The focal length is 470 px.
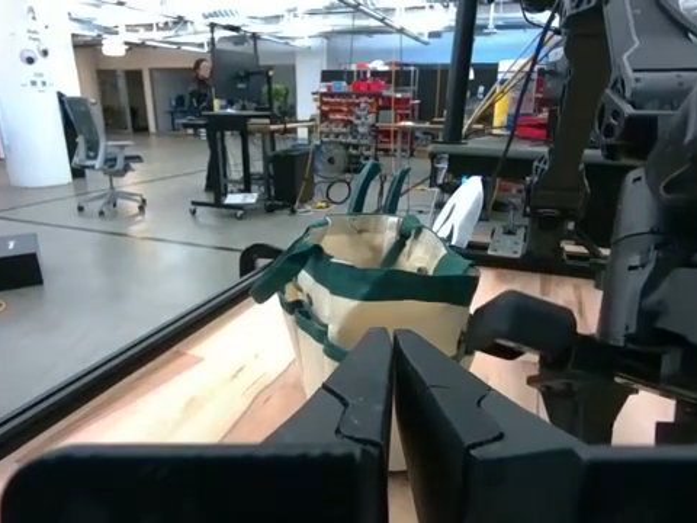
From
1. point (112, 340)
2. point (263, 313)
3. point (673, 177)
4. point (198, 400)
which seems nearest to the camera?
point (673, 177)

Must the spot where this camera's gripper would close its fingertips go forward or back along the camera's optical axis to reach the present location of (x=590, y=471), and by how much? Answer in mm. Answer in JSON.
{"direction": "back", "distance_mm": 73}

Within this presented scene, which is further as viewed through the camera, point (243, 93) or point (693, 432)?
point (243, 93)

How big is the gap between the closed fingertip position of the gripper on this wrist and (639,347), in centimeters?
19.0

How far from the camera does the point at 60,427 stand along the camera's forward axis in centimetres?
38.5

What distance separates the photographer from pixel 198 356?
1.602 ft

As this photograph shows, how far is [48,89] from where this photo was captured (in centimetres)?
422.0

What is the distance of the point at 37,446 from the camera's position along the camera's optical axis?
0.36 metres

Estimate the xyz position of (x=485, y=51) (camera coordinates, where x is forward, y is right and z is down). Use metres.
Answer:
(4.073, 1.191, -1.821)

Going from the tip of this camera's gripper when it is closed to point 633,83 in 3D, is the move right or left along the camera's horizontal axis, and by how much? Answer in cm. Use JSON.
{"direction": "right", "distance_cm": 16.1}

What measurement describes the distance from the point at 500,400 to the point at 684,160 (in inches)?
7.86

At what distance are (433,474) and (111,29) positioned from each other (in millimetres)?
5824

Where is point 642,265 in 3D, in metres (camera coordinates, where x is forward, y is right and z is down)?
(0.247, 0.156, 0.002)

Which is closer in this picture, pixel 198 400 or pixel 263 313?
pixel 198 400

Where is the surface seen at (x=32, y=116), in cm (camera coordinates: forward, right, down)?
(418.2, -282.5, -129.2)

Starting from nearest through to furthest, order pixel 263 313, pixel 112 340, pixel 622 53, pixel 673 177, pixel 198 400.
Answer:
pixel 673 177, pixel 622 53, pixel 198 400, pixel 263 313, pixel 112 340

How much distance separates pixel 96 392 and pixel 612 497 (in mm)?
468

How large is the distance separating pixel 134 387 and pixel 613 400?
0.39 metres

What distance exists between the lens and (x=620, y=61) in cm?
30.0

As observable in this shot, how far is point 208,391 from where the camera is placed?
43.4cm

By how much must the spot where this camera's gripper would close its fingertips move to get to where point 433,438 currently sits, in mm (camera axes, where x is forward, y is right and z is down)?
(-36, 3, 8)

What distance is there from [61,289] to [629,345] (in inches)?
114.37

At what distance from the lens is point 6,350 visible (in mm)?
1996

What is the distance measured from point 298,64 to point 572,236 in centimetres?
451.1

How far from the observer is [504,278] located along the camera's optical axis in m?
0.71

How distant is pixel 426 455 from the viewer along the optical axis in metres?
0.08

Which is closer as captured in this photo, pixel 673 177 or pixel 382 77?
pixel 673 177
